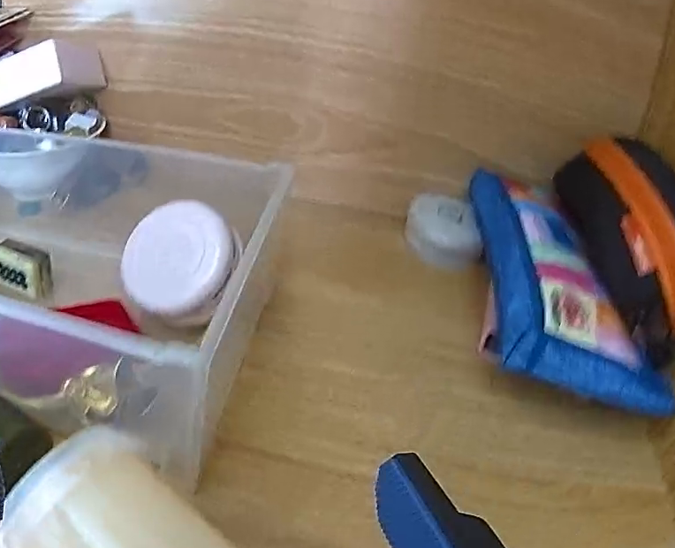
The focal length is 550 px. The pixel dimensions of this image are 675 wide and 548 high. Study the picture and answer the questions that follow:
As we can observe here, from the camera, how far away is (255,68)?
391 mm

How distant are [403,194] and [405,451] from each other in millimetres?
236

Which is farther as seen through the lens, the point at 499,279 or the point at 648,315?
the point at 499,279

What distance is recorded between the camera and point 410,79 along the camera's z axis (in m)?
0.391

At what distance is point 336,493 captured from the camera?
8.93 inches

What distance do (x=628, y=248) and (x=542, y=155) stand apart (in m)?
0.152

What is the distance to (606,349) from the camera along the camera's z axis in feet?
0.903

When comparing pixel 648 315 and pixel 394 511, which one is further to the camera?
pixel 648 315

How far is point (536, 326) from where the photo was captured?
0.885 ft

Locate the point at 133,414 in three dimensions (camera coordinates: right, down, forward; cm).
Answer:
(-7.6, 5.4, 19.1)

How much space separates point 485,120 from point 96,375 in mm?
338

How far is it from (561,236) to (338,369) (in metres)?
0.169

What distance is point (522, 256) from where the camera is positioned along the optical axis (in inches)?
12.33

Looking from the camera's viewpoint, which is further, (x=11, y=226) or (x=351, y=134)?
(x=351, y=134)

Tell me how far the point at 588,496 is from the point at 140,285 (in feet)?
0.865

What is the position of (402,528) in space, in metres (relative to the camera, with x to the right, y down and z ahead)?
(0.015, 0.049, 0.099)

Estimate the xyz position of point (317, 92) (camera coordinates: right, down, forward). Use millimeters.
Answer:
(-10, -137, 399)

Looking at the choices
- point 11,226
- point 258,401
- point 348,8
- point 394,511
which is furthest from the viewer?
point 348,8

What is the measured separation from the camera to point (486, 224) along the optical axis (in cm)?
36.7

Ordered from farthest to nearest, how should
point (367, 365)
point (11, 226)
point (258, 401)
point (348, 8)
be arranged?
point (348, 8)
point (11, 226)
point (367, 365)
point (258, 401)

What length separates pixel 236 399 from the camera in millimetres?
257

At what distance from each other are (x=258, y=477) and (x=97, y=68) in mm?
332

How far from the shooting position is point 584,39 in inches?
14.11
